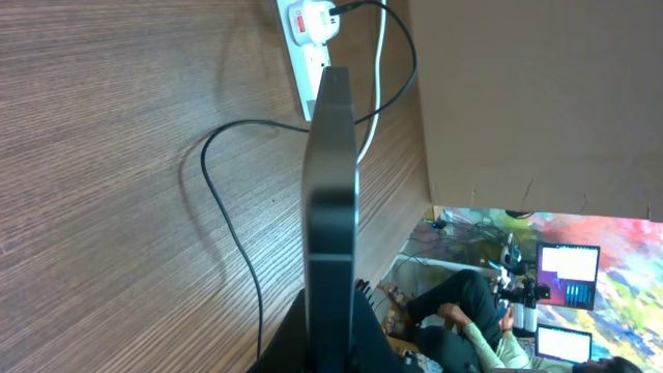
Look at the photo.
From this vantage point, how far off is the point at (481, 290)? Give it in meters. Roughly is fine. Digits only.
1.81
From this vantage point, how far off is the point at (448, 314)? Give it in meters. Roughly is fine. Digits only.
1.87
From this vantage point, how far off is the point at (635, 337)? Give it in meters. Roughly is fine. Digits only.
2.26
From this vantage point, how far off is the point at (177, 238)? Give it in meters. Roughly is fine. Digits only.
0.33
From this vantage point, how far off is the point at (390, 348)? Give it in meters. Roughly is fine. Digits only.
0.06
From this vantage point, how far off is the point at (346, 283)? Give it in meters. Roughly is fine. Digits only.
0.06
